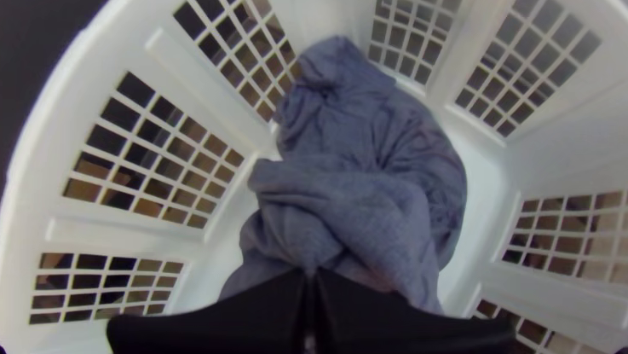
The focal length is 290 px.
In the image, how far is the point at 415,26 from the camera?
0.26 metres

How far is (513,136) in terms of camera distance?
0.29 m

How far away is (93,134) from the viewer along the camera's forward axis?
160mm

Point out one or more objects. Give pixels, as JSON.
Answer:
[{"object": "bunched grey-blue t-shirt", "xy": [355, 194]}]

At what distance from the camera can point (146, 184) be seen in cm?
23.0

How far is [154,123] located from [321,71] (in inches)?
7.34

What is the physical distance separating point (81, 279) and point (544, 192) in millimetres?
454

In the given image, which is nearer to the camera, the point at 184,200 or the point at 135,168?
the point at 135,168

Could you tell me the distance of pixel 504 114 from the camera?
0.916 feet

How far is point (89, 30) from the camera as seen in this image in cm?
12.7

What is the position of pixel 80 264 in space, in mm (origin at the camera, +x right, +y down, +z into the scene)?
(-199, 71, 184)

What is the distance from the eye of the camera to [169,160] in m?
0.24

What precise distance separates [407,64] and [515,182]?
18.9cm

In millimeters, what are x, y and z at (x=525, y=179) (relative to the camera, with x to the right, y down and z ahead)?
(239, -2, 270)

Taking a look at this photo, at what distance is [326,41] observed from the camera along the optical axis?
313 mm

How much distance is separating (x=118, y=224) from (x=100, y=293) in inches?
3.16

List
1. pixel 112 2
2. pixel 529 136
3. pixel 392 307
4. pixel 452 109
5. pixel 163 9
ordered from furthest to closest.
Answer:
pixel 452 109 → pixel 529 136 → pixel 163 9 → pixel 112 2 → pixel 392 307
